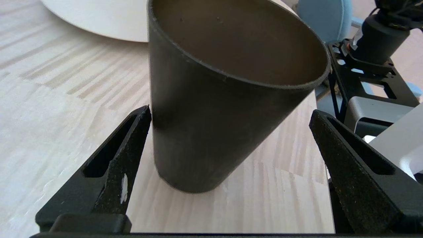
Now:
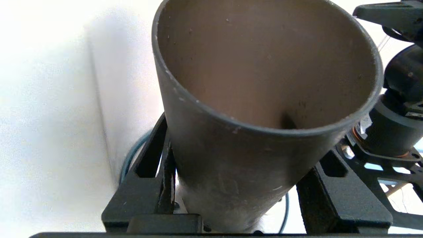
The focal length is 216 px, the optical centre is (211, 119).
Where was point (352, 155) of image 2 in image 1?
[343, 63]
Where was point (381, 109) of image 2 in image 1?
[371, 22]
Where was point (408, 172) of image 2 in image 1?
[383, 77]
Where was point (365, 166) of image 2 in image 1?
[352, 70]
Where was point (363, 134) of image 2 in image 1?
[354, 46]
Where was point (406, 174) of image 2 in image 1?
[380, 77]
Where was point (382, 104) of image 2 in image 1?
[372, 20]
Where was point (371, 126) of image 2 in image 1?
[362, 38]
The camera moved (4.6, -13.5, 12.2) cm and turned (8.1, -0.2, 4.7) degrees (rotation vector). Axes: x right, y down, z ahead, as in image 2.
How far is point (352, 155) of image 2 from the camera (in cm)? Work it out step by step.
Same point in image 1: (343, 63)
Lens distortion: small
Without the rotation = (343, 63) rotated by (-8.1, 0.2, -4.7) degrees = (336, 84)
Disparity in y = 84 - 155 = -71 px
Pixels from centre = 84 - 119 = -35 px
Depth = (focal length * move down - pixels from centre * move ahead) / disparity = (216 * (-13.5) - (-35) * 12.2) / (-71) = (-2916 - (-427)) / (-71) = -2489 / (-71) = 35.1 cm
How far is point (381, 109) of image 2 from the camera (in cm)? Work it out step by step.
Same point in image 1: (371, 22)
Lens distortion: small
Without the rotation = (371, 22) rotated by (-8.1, 0.2, -4.7) degrees = (357, 45)
Disparity in y = 45 - 109 = -64 px
Pixels from centre = 45 - 119 = -74 px
Depth = (focal length * move down - pixels from centre * move ahead) / disparity = (216 * (-13.5) - (-74) * 12.2) / (-64) = (-2916 - (-902.8)) / (-64) = -2013.2 / (-64) = 31.5 cm
